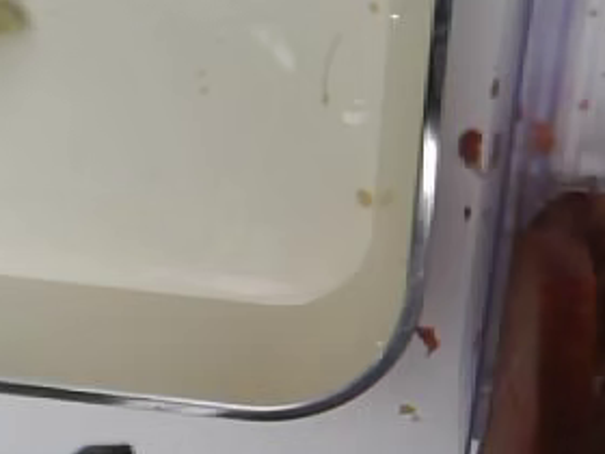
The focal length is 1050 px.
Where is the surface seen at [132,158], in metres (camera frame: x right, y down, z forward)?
(-0.031, -0.013, 0.199)

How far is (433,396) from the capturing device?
21.3 cm

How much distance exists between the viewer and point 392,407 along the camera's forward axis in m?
0.216

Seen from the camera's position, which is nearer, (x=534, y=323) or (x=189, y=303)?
(x=534, y=323)

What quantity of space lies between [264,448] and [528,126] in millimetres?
90

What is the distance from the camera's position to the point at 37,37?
0.632 feet

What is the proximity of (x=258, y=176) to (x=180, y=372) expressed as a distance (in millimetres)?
39

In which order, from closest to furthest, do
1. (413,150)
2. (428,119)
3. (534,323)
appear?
(534,323), (428,119), (413,150)

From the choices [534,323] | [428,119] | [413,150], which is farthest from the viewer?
[413,150]

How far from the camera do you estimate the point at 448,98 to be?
0.186 meters

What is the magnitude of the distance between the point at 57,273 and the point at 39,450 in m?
0.046

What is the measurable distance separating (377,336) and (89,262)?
0.197ft

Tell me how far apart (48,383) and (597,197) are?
102 millimetres

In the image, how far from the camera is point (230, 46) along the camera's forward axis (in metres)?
0.187

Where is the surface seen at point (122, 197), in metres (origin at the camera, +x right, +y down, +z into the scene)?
(-0.034, -0.005, 0.203)

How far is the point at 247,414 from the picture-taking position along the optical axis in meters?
0.189

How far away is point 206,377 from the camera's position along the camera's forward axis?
0.195m

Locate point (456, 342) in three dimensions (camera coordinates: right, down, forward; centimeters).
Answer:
(3.1, 2.3, 20.7)

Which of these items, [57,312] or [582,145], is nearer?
[582,145]

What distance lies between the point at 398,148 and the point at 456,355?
0.152ft

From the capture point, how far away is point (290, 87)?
0.618ft

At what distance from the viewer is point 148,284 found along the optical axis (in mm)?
210

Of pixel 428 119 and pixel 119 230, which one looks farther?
pixel 119 230
